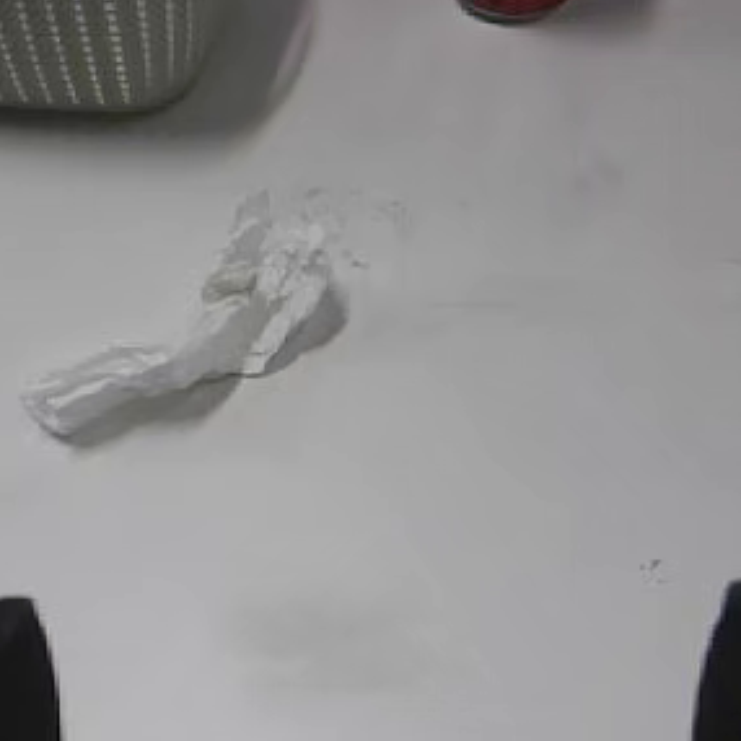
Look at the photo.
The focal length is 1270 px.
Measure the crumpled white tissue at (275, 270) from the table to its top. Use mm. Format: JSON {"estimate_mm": 25}
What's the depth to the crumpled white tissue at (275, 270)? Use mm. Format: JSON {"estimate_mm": 441}
